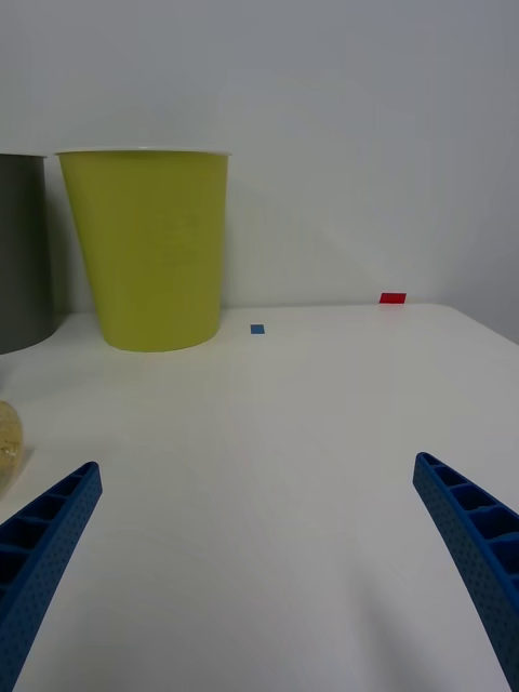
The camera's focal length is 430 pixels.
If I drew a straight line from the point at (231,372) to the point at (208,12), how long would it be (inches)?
Approx. 18.4 inches.

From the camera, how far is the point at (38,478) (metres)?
Approx. 0.309 metres.

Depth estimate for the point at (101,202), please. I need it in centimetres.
Approx. 44.9 centimetres.

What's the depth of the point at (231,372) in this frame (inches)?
Approx. 18.7 inches.

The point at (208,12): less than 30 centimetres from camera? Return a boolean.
False

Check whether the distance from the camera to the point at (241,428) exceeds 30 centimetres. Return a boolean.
True

